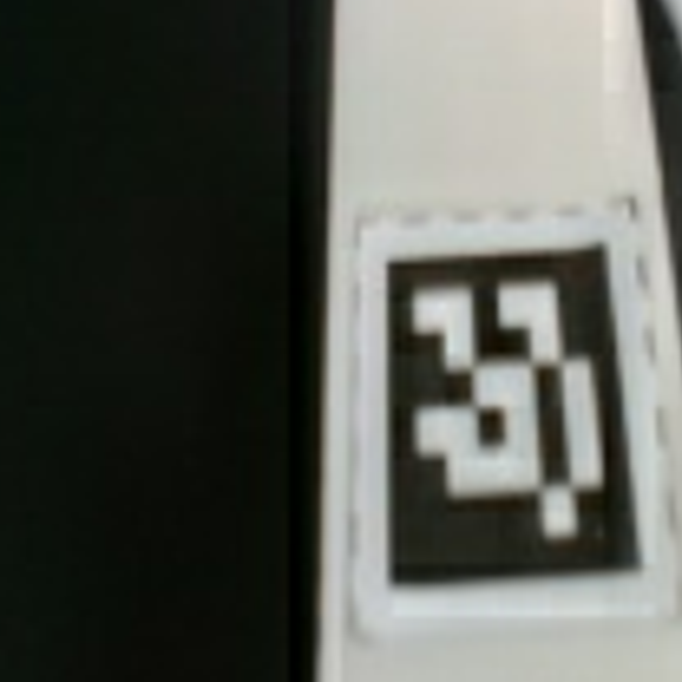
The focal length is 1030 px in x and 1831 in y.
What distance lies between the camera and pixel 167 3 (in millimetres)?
185

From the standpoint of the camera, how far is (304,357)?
0.161m

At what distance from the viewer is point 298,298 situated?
16.5cm

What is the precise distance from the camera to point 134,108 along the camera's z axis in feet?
0.581

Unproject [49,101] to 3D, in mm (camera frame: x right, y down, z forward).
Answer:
(-47, -22, 178)

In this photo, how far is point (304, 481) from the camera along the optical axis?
154 mm

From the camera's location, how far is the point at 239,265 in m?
0.167

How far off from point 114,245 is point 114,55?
2.3cm

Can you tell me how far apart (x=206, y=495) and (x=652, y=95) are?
0.086 metres

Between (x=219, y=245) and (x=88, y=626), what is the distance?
4.0cm

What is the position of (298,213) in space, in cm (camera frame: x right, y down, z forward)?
(-0.7, -1.2, 17.0)

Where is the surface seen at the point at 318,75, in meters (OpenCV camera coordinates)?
(-0.004, -0.026, 0.180)

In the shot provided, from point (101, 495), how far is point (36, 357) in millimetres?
17

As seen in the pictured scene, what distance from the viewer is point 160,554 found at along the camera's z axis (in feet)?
0.496

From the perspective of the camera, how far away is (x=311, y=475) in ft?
0.508

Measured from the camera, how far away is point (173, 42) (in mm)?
182
